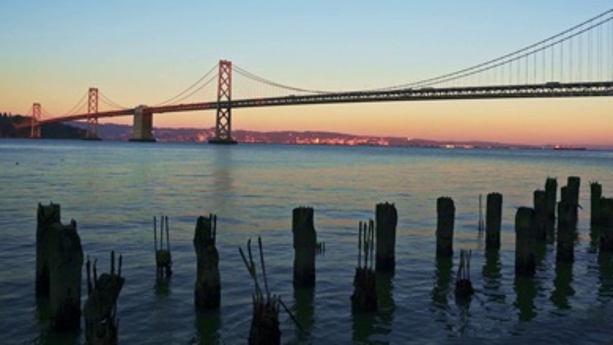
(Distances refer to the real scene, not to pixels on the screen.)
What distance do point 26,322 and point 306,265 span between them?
3056mm

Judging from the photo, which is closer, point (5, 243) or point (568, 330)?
point (568, 330)

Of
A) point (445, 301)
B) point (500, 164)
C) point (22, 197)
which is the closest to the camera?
point (445, 301)

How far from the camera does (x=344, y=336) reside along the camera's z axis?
6.23m

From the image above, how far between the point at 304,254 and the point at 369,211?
385 inches

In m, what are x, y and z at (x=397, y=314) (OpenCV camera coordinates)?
(1.00, 1.54, 7.02)

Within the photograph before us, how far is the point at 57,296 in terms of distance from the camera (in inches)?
250

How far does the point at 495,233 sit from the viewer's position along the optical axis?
10958 mm

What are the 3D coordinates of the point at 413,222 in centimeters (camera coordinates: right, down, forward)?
(258, 121, 1534)

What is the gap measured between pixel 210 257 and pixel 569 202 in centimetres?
616

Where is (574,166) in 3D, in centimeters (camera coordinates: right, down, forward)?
(2521, -54, 5857)

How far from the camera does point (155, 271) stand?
30.7ft

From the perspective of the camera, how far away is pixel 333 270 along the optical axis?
948 cm

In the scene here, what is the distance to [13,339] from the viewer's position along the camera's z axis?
21.0ft

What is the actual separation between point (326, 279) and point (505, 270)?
274cm

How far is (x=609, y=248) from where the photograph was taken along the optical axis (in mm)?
10621

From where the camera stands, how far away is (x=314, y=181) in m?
30.7

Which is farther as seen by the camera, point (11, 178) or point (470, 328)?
point (11, 178)

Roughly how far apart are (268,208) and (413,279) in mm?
10062

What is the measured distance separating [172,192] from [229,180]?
24.9ft

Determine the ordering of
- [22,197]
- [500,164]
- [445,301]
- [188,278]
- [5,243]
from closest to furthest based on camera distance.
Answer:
1. [445,301]
2. [188,278]
3. [5,243]
4. [22,197]
5. [500,164]

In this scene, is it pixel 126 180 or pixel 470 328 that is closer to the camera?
pixel 470 328

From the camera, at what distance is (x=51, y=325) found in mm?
6550
